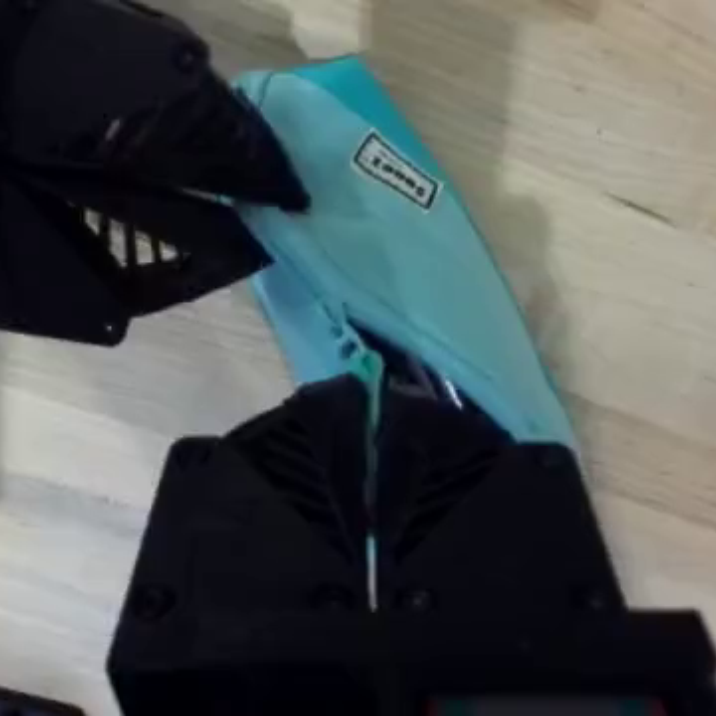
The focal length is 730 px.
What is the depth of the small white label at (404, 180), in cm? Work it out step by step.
Real size ≈ 3.3 cm
Edge pixels: (359, 145), (433, 202)
Size in pixels = √((433 − 359)² + (202 − 145)²) = 93 px
Distance from the camera = focal length × real size / size in pixels = 730 × 3.3 / 93 = 25.9 cm
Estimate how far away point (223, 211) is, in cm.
21.6
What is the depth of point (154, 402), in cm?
34.8
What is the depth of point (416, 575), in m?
0.13
